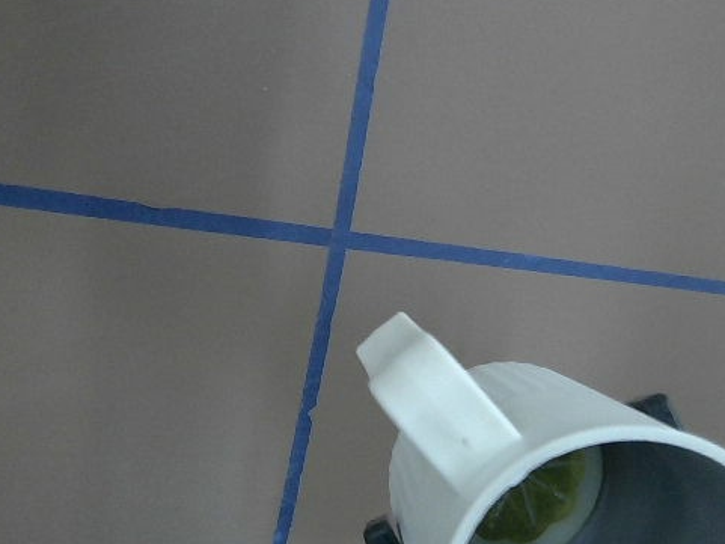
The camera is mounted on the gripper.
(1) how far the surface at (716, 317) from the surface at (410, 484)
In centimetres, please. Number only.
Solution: 39.6
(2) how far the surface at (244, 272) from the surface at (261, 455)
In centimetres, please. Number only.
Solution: 11.0
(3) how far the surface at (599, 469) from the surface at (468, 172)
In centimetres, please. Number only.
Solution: 21.5
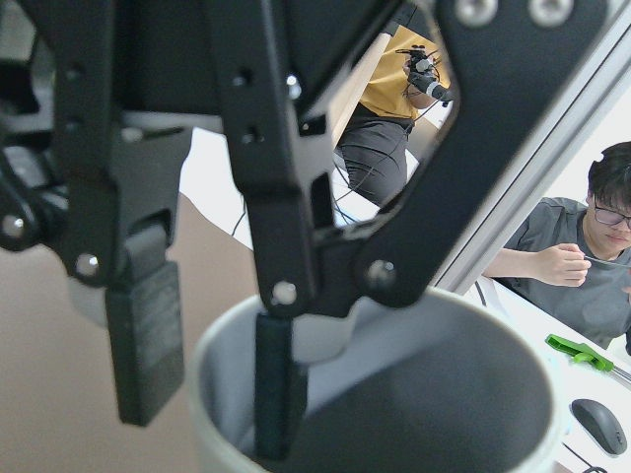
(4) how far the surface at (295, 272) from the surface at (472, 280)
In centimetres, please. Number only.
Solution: 42.9
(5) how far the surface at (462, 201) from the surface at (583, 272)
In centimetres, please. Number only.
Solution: 110.1
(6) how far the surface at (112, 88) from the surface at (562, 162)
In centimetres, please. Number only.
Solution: 43.2
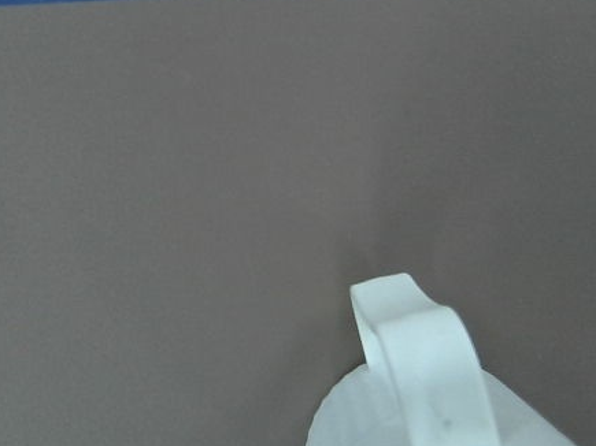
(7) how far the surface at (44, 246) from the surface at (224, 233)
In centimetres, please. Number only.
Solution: 6.3
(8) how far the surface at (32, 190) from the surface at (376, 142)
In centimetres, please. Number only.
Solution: 12.0
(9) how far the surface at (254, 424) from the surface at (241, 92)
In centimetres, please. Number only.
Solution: 11.5
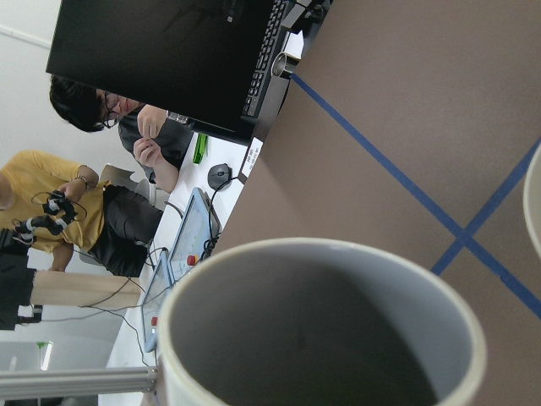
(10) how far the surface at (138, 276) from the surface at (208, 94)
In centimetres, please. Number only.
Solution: 159.1
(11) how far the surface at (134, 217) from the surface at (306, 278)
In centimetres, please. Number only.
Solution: 175.2
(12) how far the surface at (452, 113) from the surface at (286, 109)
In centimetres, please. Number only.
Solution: 31.5
